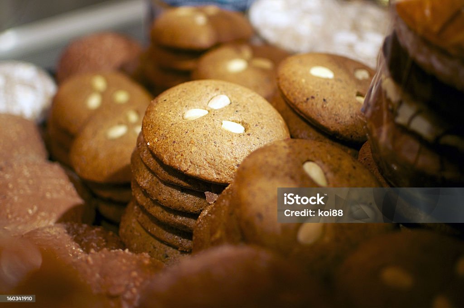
> Confirm or deny: the gingerbread cookie located at x=210, y=127 is wider than 0.1 m.
no
> Could you tell me whether the round brown cookie located at x=300, y=174 would fit into a gap 0.1 m wide?
yes
> At what distance from the camera does the gingerbread cookie located at x=210, y=127 appear, in meters?
0.333
